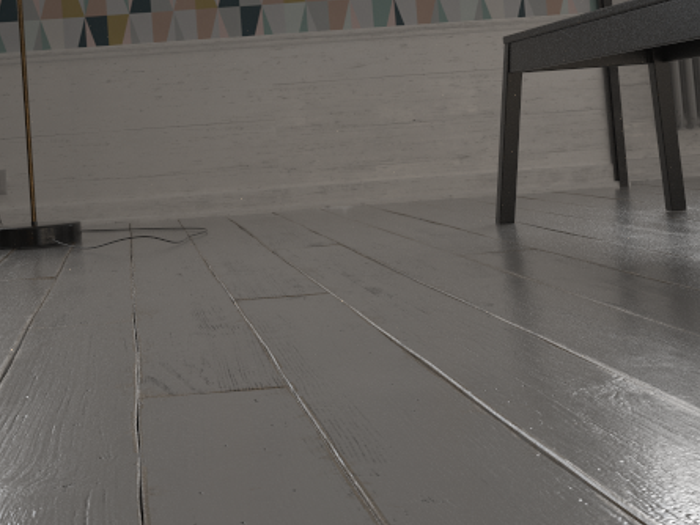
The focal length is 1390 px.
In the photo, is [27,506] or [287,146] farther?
[287,146]

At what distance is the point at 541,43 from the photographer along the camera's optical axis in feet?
10.3

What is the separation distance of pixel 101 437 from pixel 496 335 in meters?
0.62

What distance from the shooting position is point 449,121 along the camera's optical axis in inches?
188

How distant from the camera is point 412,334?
179cm

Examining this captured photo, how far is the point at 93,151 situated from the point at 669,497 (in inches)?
150

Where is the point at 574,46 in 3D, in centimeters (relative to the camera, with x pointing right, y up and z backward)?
(46, 45, -291)

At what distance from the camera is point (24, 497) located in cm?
106

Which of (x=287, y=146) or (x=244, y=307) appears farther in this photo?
(x=287, y=146)

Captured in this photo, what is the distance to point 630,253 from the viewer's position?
2.60 meters

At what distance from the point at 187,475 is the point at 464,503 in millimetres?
225

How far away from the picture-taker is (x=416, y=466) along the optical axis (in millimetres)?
1121

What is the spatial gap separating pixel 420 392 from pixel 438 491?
0.37 metres

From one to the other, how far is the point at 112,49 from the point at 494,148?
1339mm

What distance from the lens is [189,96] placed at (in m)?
4.64

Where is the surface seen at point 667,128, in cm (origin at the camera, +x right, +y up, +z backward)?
(77, 33, -351)

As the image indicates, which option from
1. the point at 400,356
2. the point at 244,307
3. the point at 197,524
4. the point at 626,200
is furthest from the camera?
the point at 626,200

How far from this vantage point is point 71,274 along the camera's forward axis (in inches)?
114

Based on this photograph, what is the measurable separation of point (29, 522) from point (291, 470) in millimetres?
216

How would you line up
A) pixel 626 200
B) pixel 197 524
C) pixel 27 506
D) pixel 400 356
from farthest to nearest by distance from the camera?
pixel 626 200
pixel 400 356
pixel 27 506
pixel 197 524

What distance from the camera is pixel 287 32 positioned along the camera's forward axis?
4.67 m

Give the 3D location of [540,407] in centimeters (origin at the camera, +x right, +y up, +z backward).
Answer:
(17, -13, -130)

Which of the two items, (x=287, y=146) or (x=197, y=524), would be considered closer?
(x=197, y=524)
